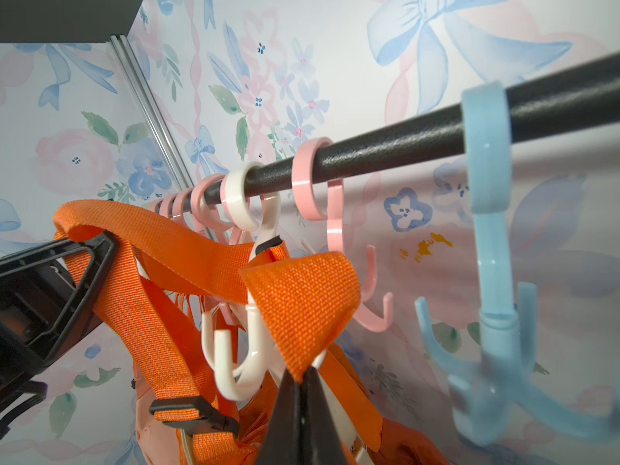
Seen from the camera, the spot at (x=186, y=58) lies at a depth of 52.5 cm.
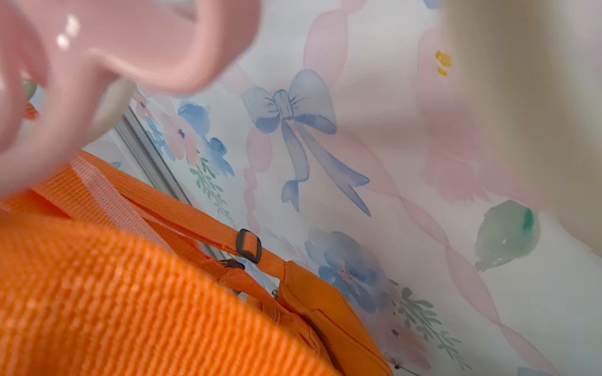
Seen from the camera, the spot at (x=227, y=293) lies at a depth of 8.0 cm.
